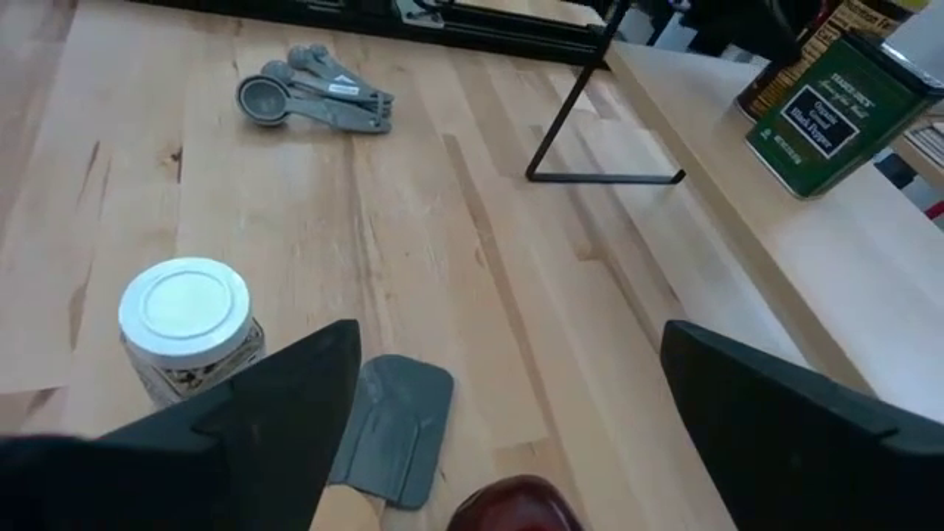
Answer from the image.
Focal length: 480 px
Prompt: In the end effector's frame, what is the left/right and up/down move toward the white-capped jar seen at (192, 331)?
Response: left by 0.114 meters and down by 0.029 meters

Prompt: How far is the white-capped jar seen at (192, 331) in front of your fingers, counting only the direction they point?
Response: around 0.062 meters

